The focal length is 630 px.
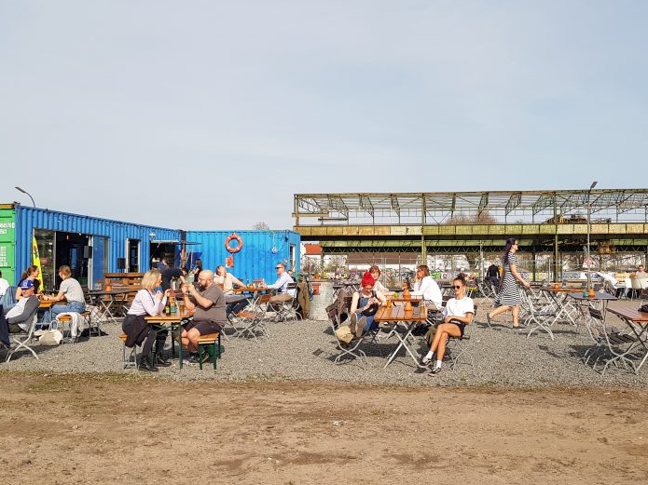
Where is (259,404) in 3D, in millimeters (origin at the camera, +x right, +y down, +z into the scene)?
(-602, 1539, 5956)

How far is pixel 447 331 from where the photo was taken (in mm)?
7385

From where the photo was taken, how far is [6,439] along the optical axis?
192 inches

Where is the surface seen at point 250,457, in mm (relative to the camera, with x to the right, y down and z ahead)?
(-503, 1486, 4327)

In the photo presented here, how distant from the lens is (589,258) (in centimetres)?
2537

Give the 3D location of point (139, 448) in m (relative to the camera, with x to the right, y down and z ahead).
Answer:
(-1.33, 1.50, 4.60)

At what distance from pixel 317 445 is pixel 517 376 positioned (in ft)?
11.1

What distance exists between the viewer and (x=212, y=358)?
8.43 m

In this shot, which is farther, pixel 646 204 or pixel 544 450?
pixel 646 204

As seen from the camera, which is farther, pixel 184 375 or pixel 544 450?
pixel 184 375

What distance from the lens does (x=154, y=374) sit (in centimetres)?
761

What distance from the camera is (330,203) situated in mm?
32262

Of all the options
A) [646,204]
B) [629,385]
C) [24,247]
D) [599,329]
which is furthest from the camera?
[646,204]

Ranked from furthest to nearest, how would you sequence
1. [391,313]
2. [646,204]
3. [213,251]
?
[646,204] → [213,251] → [391,313]

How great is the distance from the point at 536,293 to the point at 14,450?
1298 cm

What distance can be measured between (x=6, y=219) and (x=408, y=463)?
13.4m

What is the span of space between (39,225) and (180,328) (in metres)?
9.04

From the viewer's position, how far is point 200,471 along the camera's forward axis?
405 centimetres

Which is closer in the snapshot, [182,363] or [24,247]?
[182,363]

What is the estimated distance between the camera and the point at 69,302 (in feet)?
34.5

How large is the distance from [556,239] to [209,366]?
25193mm

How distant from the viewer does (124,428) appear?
5153 mm

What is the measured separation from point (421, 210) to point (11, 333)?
2422cm
